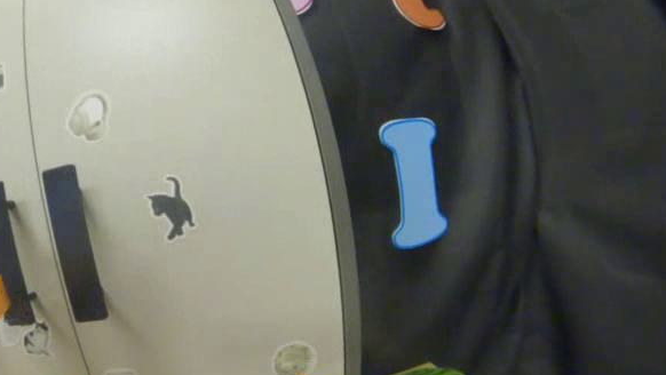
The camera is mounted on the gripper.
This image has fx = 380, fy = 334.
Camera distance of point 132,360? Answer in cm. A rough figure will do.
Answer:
26 centimeters
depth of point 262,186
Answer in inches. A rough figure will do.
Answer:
12 inches
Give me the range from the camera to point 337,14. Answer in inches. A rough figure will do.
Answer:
28 inches
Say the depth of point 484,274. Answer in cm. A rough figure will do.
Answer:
81 centimeters
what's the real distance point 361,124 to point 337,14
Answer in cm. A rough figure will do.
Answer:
28 centimeters
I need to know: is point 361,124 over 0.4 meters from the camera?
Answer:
yep
